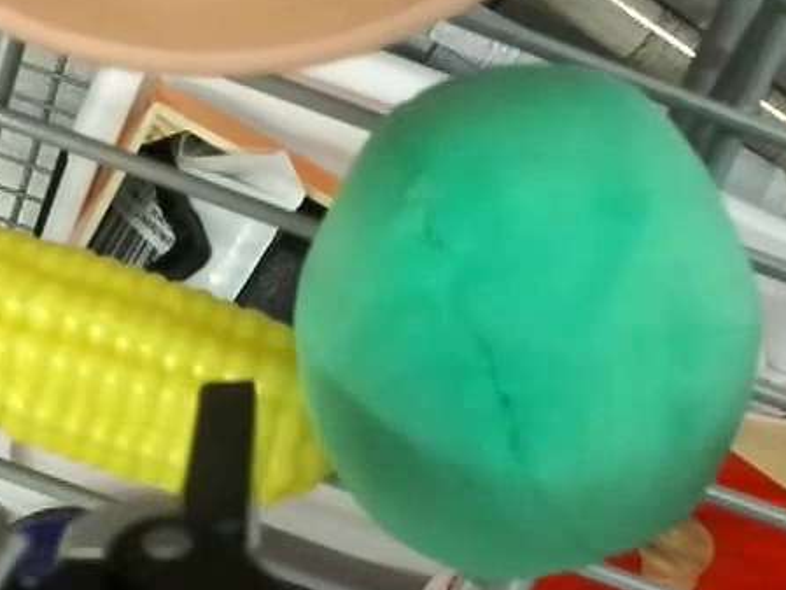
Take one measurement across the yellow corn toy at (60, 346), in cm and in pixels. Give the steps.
Physical size ~ 3.3 cm
Opposite edges: (26, 445), (93, 255)
Size in the image = sqrt((93 - 26)**2 + (445 - 255)**2) = 201 px
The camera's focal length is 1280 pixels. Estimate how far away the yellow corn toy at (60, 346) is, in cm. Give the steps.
Depth = focal length * physical size / size in the image = 1280 * 3.3 / 201 = 21.0 cm
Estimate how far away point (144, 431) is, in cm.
20.5
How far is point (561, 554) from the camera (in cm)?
17.3
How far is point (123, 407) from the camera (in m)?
0.20
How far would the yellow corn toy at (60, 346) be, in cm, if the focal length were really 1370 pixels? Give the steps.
Depth = focal length * physical size / size in the image = 1370 * 3.3 / 201 = 22.5 cm
